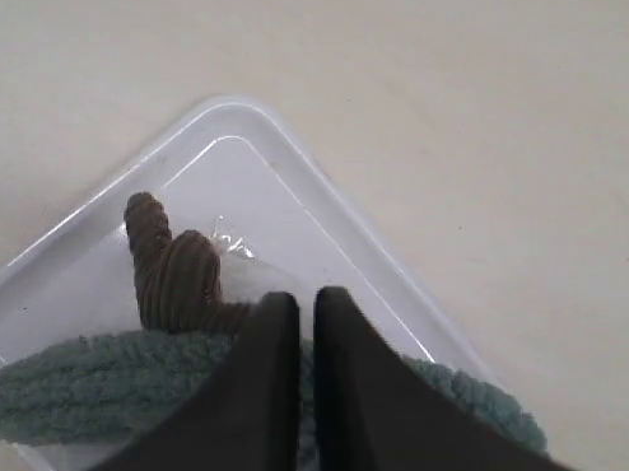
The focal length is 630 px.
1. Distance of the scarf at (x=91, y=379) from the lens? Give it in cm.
Close to 18.4 cm.
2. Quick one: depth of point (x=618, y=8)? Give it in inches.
That's 14.7 in.
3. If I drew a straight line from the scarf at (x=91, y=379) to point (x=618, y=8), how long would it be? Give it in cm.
Somewhere around 35.5 cm.
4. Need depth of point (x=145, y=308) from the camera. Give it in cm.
18.0 cm or so.
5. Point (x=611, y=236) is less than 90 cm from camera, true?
Yep
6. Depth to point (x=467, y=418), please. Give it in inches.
Maybe 3.0 in.
